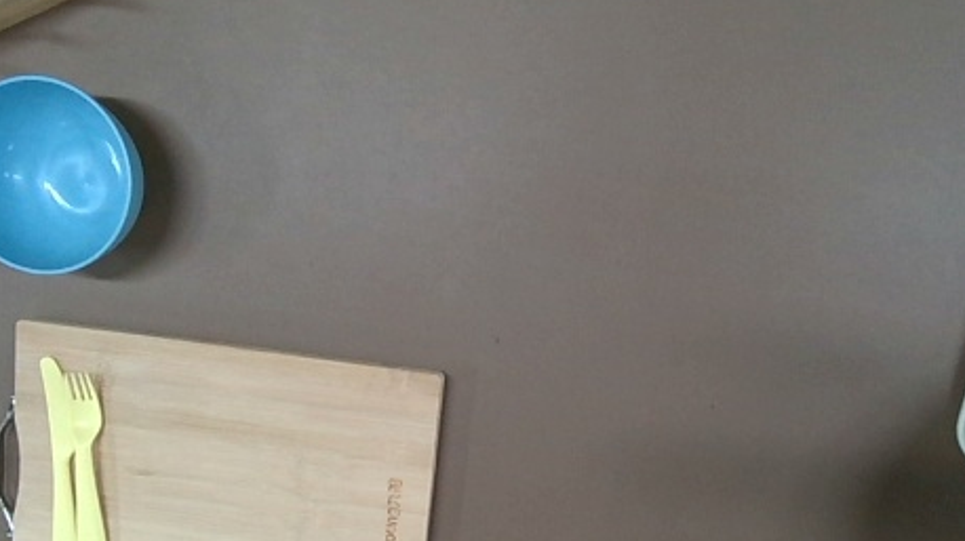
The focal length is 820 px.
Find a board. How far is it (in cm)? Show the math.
Location: (224, 491)
Edge pixels: (20, 469), (430, 523)
Apparent span = sqrt((430 - 20)**2 + (523 - 469)**2) = 414 px
Actual span ~ 32.6 cm
Depth = focal length * actual span / apparent span = 820 * 32.6 / 414 = 64.6 cm
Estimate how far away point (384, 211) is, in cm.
60.3
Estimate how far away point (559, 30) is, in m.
0.579
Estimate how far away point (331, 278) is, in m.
0.612
